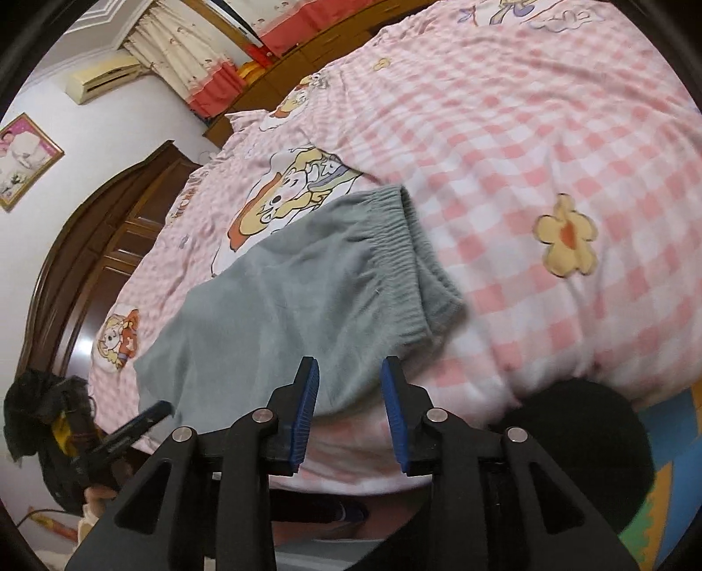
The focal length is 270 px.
Operator: What's the straight distance from pixel (319, 416) over to the pants at (285, 307), in cm? Roughly is fine.
Robot: Looks like 9 cm.
Operator: Please report the distance between the lens and the pants at (285, 307). [cm] Roughly is fine.
Robot: Approximately 22 cm.
Operator: Okay, pixel (294, 504) versus pixel (212, 103): which one's closer to the camera?
Robot: Closer: pixel (294, 504)
Operator: Tell me whether pixel (319, 416) is closer to the camera than pixel (173, 157). True or false?
Robot: True.
Operator: how far away is pixel (579, 309) from the camera in this shot
[cm] Roughly is fine.
Robot: Pixel (579, 309) sits about 11 cm away.
Operator: In three-dimensional space, how far apart are pixel (294, 504) and pixel (173, 157), in cm? Roughly is fine.
Robot: The distance is about 217 cm.
Operator: Camera distance of pixel (348, 126), in cm? Roughly is fine.
Robot: It's 36 cm away.
Operator: Find the depth of pixel (221, 189). [cm] Roughly is fine.
Robot: Pixel (221, 189) sits about 59 cm away.
